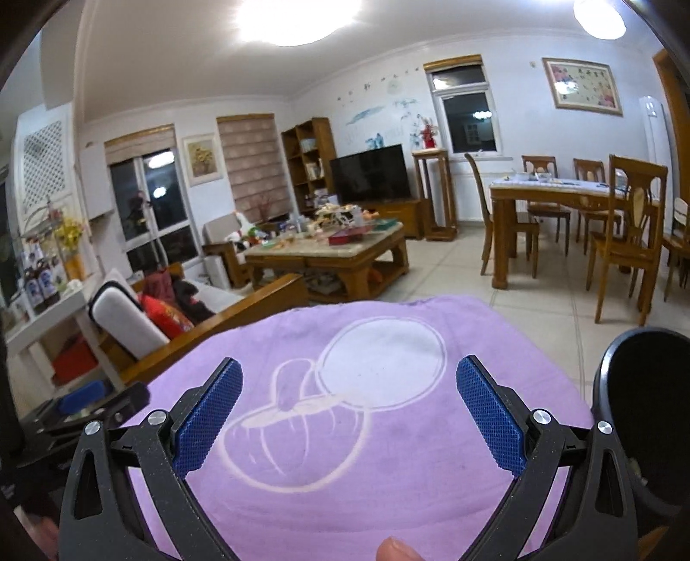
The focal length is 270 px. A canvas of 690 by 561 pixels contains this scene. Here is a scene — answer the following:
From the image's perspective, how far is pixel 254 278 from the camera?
260.9 cm

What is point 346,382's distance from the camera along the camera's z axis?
0.271m

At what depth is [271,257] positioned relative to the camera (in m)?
2.239

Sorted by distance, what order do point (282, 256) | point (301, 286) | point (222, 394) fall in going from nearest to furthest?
point (222, 394), point (301, 286), point (282, 256)

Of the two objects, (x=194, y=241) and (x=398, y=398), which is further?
(x=194, y=241)

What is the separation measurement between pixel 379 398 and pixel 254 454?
0.131 m

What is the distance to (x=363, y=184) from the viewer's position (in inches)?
139.03

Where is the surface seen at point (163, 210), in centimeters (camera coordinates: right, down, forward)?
(-240.7, -102.0, 280.1)

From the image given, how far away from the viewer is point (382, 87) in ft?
9.730

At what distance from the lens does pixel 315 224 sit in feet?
7.855

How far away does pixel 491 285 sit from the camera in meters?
1.834

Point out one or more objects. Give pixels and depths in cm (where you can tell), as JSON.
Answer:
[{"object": "dining table", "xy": [561, 194], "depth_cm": 117.5}, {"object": "black trash bin", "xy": [638, 389]}, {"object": "cloth", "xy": [388, 328], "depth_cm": 34.2}, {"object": "dark TV", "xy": [370, 177], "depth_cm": 341.1}]

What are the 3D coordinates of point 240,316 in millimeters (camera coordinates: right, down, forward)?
(-383, 102, 911)

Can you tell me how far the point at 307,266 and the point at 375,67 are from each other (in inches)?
124.95

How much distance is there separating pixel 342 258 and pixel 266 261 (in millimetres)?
871

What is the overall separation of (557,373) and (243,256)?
291.5cm

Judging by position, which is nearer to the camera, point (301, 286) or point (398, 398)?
point (398, 398)

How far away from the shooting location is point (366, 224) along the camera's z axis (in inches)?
81.20
